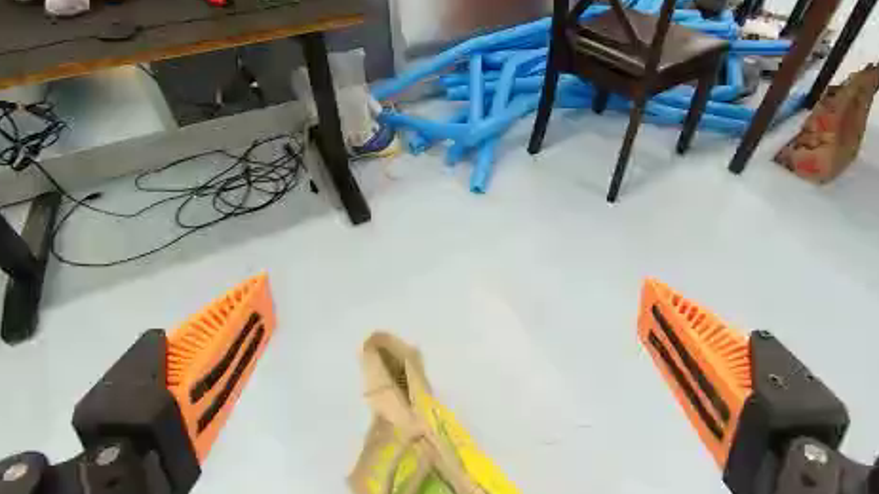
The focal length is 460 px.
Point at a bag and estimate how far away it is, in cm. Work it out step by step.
Pixel: (826, 143)
Edge pixels: (800, 175), (878, 77)
Span in pixels = sqrt((878 - 800)^2 + (175 - 77)^2) = 125 px
Physical span ≈ 45.5 cm
Distance = focal length * physical span / span in pixels = 460 * 45.5 / 125 = 167.4 cm
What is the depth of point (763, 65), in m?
2.190
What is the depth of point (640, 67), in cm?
123.7
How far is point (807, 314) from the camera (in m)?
1.196
